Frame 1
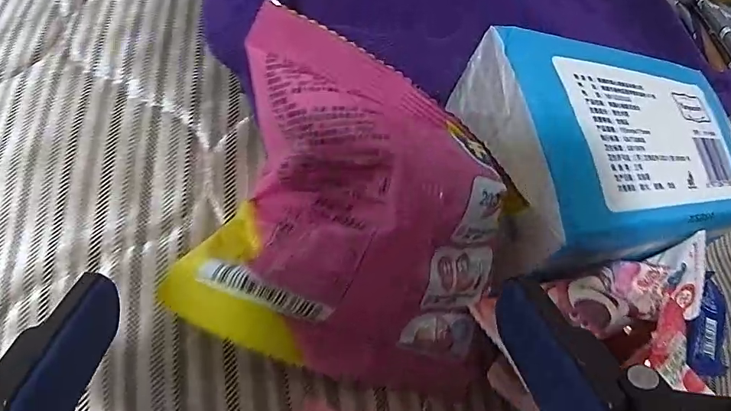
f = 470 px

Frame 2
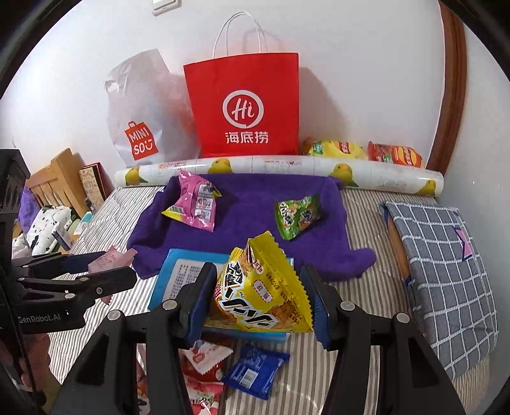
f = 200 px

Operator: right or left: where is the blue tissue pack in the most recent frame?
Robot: Left
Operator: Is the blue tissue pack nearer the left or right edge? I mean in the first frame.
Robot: Right
